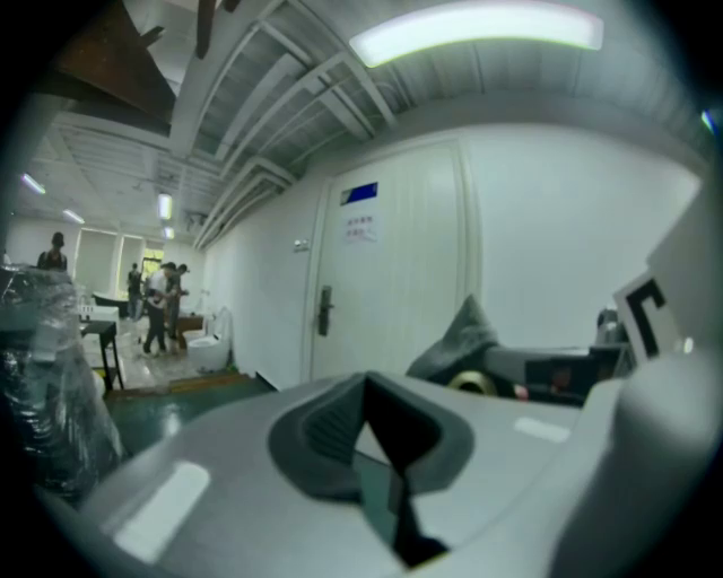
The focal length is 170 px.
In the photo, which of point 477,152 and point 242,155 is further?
point 242,155

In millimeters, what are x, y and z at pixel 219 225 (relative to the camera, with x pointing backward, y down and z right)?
(-3011, -1421, -3171)

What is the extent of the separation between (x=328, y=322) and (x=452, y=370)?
100.6cm

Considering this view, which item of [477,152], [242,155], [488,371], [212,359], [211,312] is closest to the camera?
[488,371]

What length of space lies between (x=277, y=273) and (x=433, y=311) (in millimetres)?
1438

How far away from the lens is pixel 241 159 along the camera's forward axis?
1399 millimetres

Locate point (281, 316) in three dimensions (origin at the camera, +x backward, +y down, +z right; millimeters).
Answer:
(-1464, 258, -733)

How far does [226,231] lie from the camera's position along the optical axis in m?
3.068

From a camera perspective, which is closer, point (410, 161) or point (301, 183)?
point (410, 161)

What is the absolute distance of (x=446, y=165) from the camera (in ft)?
2.469

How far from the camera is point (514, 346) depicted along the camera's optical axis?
21.69 inches

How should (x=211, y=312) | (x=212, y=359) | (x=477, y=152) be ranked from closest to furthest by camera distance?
(x=477, y=152), (x=212, y=359), (x=211, y=312)

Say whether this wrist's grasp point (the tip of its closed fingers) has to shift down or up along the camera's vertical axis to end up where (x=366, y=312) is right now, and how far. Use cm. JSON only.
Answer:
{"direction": "down", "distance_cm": 8.0}

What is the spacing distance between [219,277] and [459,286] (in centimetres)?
428.7

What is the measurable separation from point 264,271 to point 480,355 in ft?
6.563

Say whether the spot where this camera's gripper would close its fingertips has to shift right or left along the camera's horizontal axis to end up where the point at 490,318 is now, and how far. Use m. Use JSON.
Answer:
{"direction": "right", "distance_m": 0.545}

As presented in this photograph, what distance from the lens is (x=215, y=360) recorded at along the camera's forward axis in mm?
2085

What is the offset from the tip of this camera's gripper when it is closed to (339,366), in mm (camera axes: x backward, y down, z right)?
(-923, 449, -152)

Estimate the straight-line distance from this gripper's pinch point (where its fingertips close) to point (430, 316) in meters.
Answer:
0.735

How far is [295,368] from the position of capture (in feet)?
4.303

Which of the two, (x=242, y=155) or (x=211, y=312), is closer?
(x=242, y=155)

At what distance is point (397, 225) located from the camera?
890 mm

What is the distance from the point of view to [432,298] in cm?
77.1

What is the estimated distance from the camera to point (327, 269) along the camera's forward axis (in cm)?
114.5

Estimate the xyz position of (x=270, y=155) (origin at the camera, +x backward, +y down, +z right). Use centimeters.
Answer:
(-129.6, -131.7, -89.7)

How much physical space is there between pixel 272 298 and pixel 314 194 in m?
1.064

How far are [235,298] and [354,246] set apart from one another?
7.645 ft
